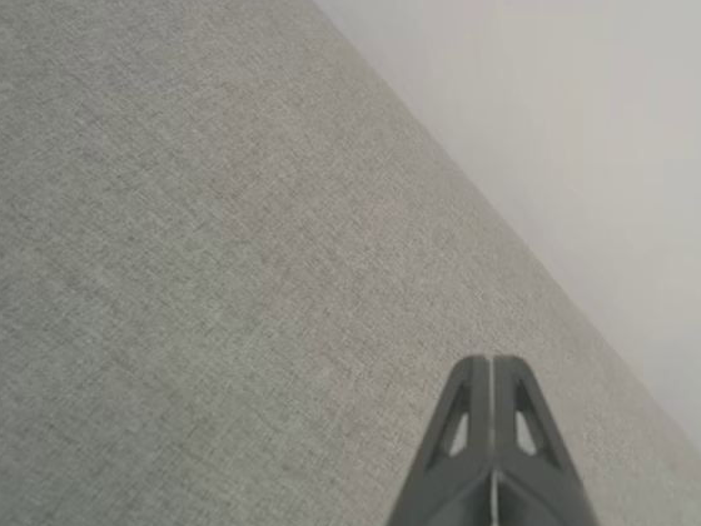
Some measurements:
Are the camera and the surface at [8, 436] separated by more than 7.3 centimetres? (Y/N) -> Y.
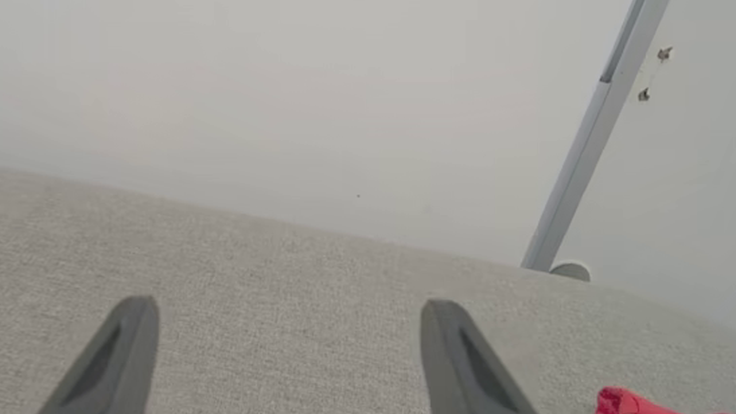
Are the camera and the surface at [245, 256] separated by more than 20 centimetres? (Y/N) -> Y.
